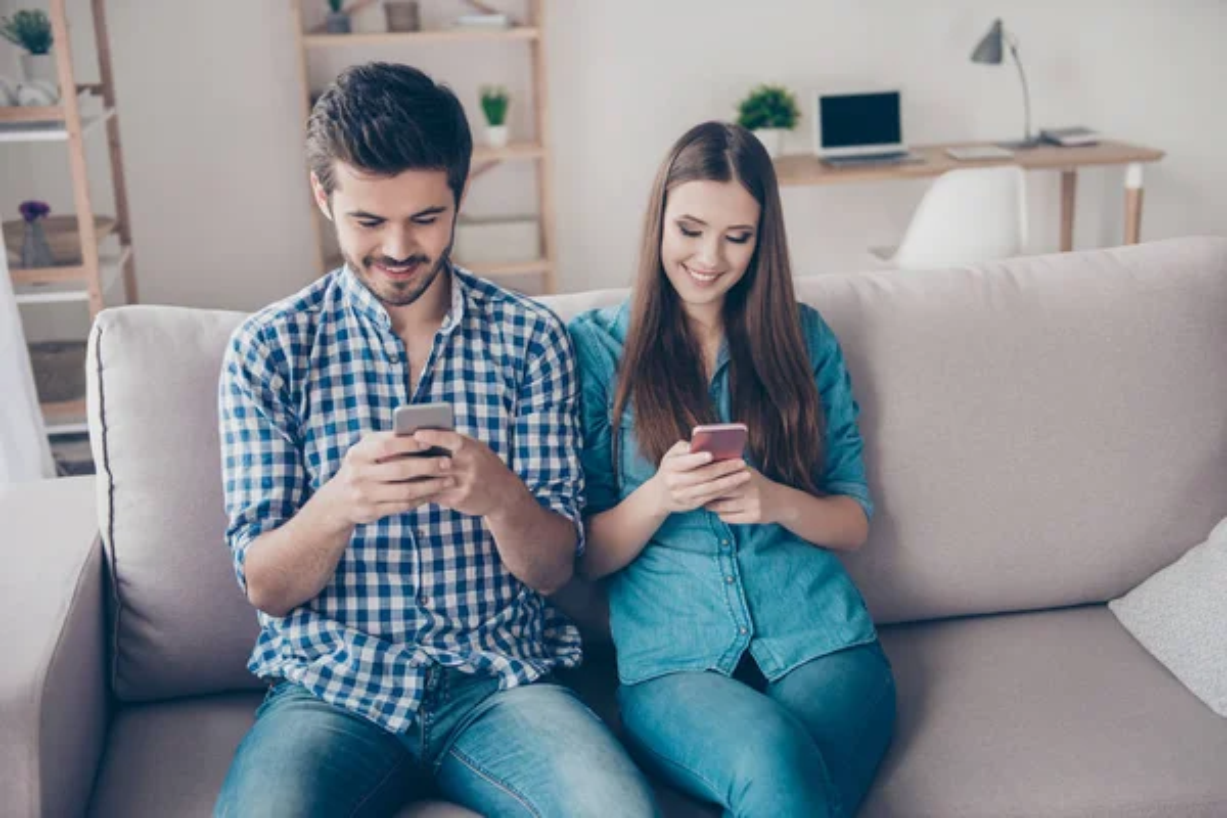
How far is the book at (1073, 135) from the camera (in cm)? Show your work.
Edge pixels: (1038, 138), (1099, 135)
Physical size ~ 19.8 cm
Size in the image = sqrt((1099 - 1038)**2 + (138 - 135)**2) = 61 px
Focal length ~ 1330 px
Distance = focal length * physical size / size in the image = 1330 * 19.8 / 61 = 431.7 cm
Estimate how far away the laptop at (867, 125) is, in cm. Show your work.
Edge pixels: (816, 125), (902, 125)
Physical size ~ 27.5 cm
Size in the image = 902 - 816 = 86 px
Distance = focal length * physical size / size in the image = 1330 * 27.5 / 86 = 425.3 cm
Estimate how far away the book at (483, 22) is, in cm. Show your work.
Edge pixels: (456, 21), (510, 21)
Physical size ~ 16.1 cm
Size in the image = 510 - 456 = 54 px
Distance = focal length * physical size / size in the image = 1330 * 16.1 / 54 = 396.5 cm
